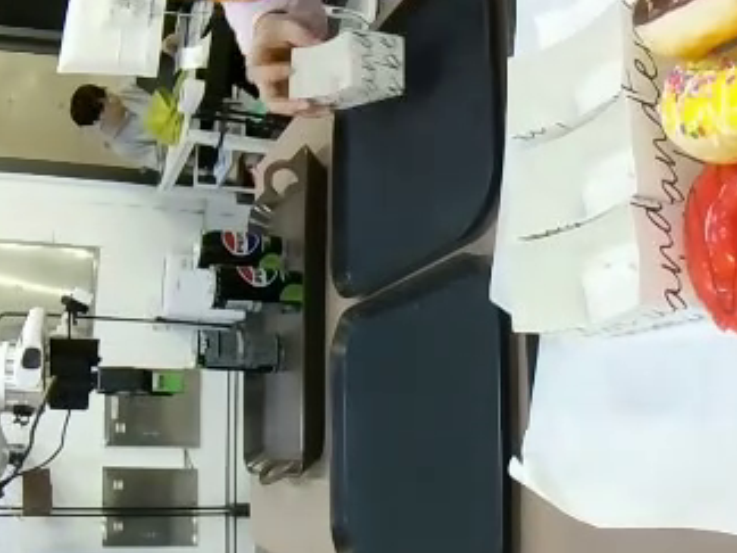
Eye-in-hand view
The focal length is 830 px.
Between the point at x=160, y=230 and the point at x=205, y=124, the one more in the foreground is the point at x=205, y=124.
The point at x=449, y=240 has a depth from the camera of 625 mm.
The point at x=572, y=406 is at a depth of 433 mm.
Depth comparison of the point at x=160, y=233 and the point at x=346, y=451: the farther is the point at x=160, y=233.
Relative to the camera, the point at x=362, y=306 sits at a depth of 755 mm.
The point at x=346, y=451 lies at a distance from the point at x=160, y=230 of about 3164 mm.
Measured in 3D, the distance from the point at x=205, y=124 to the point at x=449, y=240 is 2135 mm.
